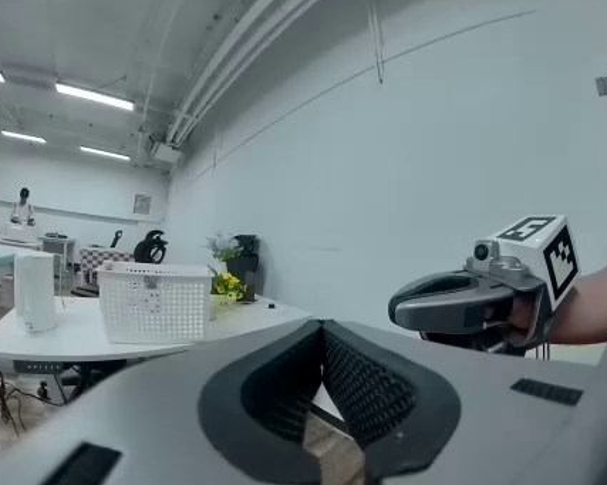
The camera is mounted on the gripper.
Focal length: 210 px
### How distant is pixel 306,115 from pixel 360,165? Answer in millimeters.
678 mm

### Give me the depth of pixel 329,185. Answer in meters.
1.255 m

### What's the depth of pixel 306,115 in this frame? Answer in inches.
55.8 in

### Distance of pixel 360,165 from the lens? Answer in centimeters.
109.2 cm

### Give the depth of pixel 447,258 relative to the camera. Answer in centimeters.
78.6 cm

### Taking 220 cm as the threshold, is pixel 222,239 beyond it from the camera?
No

